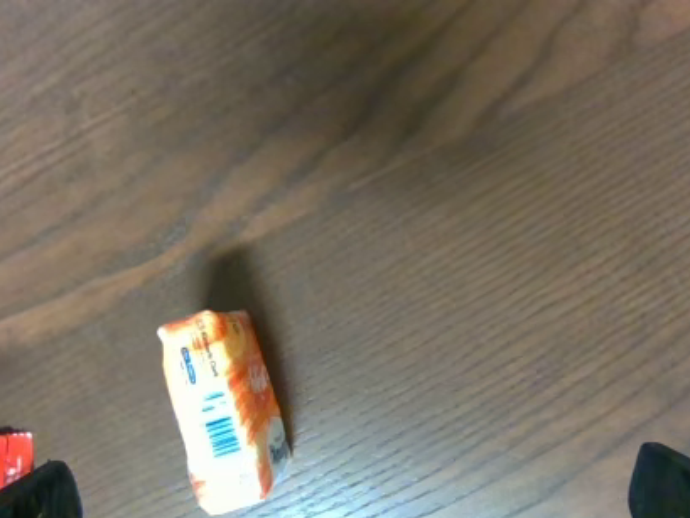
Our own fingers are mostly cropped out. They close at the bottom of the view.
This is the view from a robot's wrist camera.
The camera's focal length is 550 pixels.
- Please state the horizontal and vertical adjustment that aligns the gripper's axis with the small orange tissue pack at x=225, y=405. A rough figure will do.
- 45 mm left, 50 mm down
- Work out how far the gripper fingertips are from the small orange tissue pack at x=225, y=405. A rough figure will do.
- ~119 mm
